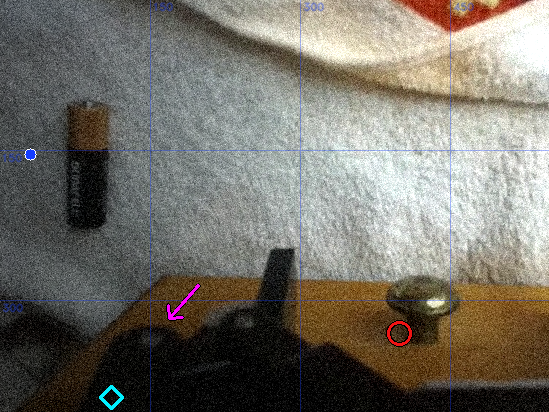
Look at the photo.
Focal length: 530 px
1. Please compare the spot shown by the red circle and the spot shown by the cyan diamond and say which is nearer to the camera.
That's the spot shown by the cyan diamond.
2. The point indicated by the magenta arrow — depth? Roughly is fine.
I'd say 181 mm.
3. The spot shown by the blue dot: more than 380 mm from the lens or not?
No
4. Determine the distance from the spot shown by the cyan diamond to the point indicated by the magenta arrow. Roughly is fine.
Close to 85 mm.
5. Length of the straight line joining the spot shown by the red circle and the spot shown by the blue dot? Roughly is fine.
I get 162 mm.
